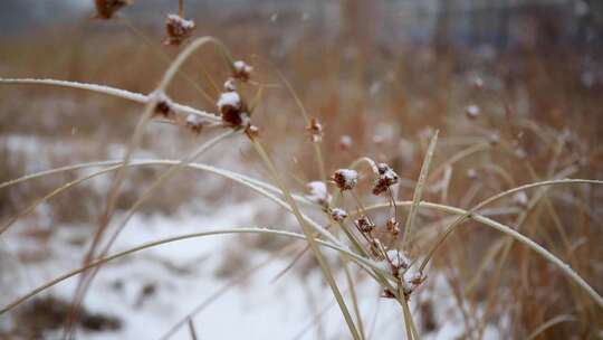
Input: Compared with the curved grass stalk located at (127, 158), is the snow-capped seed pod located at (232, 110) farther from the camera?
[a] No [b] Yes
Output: [b]
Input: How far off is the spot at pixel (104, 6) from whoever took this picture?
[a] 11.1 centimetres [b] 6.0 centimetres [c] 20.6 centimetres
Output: [c]
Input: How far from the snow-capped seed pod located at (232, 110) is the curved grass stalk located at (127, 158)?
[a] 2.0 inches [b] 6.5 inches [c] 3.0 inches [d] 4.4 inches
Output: [a]
